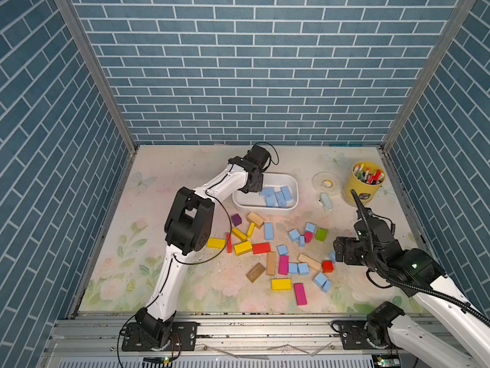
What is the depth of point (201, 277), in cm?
86.2
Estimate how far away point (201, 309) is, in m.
0.802
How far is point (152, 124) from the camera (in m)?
1.180
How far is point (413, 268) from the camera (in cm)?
50.7
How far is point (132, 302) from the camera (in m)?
0.815
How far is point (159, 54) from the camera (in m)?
0.936
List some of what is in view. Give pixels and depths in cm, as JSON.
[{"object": "blue long block", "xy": [287, 195], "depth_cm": 105.4}, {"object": "blue cube", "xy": [271, 201], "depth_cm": 102.9}, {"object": "blue thin tilted block", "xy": [281, 202], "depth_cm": 103.1}, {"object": "tan wooden block", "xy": [253, 217], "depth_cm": 97.7}, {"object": "magenta upright block", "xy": [283, 260], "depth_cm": 89.2}, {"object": "brown grained wooden block", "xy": [253, 275], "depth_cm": 85.1}]
